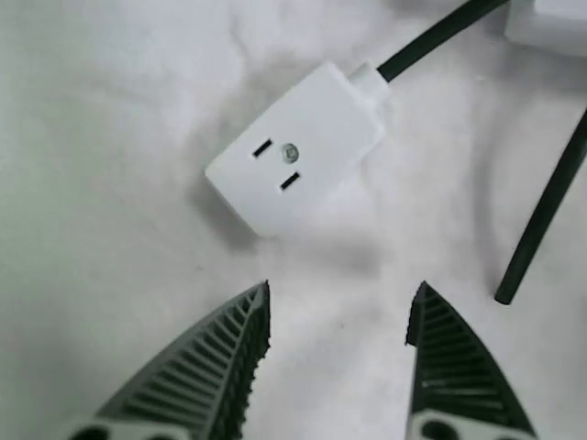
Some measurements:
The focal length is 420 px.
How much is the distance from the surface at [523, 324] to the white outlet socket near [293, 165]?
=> 85 mm
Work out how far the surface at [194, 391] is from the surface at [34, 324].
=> 89 mm
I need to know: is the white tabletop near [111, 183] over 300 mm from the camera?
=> no
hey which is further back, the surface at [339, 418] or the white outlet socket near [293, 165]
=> the surface at [339, 418]
